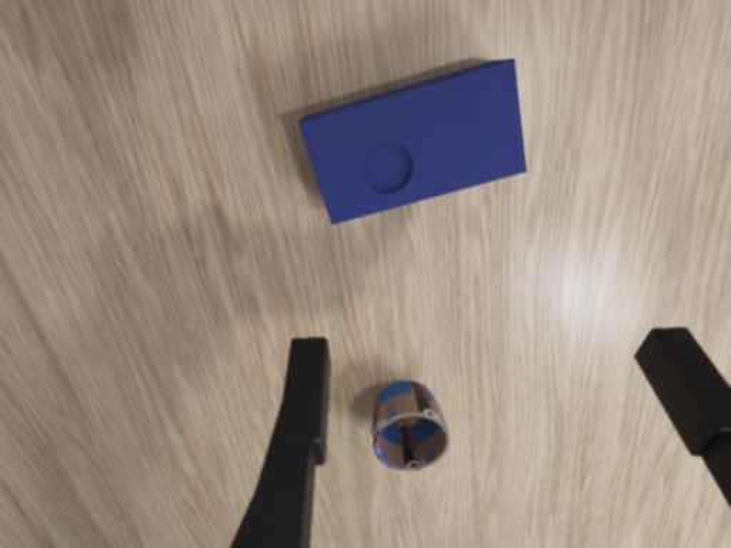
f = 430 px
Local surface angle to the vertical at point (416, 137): 90°
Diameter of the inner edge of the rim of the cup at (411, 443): 47mm
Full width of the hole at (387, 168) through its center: 26mm
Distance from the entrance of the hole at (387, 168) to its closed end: 3mm
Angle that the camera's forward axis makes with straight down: 25°
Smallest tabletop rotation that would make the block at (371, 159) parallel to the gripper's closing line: 13°
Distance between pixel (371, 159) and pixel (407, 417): 201mm
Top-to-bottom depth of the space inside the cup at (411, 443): 36mm
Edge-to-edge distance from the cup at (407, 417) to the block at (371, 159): 133mm
